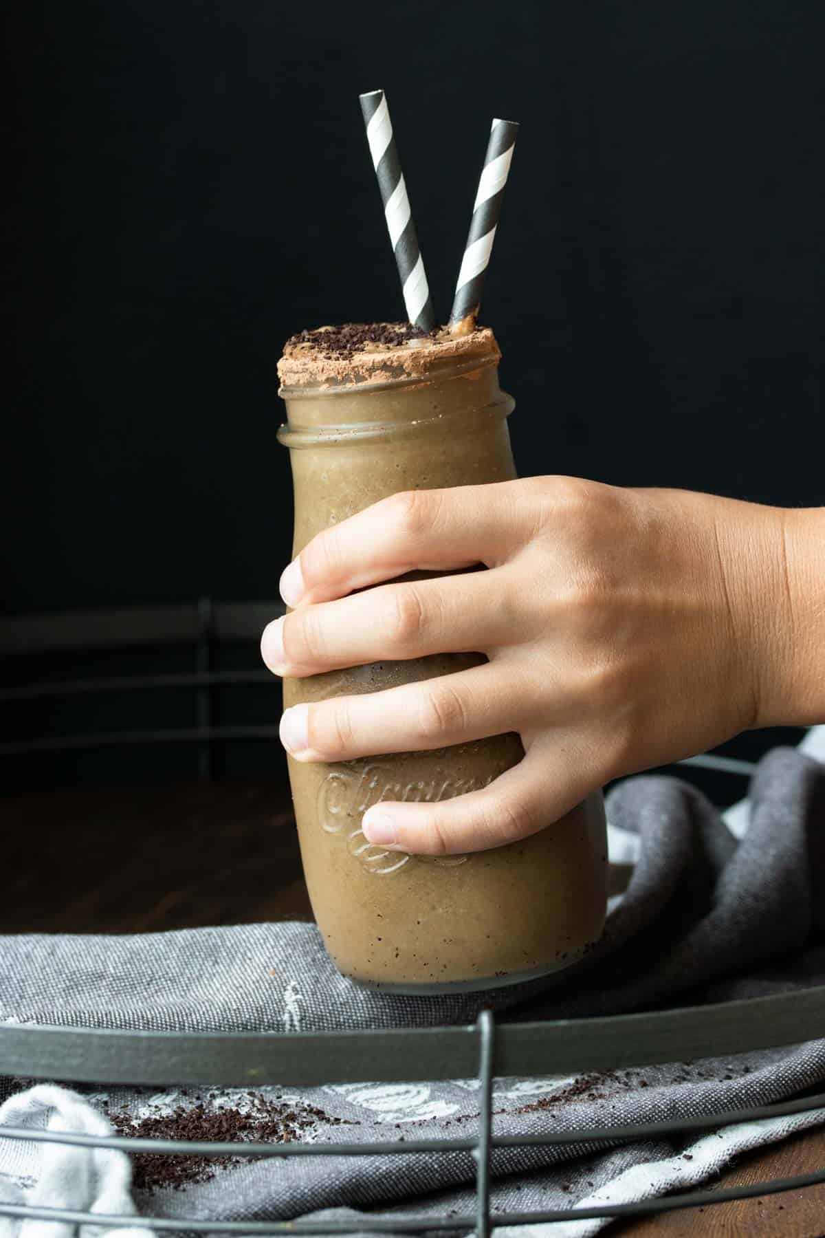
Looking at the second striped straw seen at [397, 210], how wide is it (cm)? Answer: Around 0.6 centimetres
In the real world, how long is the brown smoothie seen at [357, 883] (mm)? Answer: Around 164 millimetres
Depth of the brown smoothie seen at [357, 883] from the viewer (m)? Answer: Around 0.515 metres
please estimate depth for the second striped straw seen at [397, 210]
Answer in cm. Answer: Around 52.2 centimetres
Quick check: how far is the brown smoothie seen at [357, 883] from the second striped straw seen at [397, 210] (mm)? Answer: Around 169 millimetres
